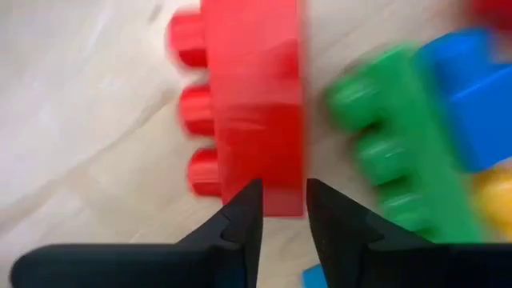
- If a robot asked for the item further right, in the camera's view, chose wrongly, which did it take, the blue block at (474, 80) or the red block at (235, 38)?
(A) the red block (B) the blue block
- (A)
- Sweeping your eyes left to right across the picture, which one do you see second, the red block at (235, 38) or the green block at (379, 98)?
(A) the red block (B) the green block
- (B)
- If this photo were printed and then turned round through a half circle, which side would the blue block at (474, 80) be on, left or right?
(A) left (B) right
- (A)
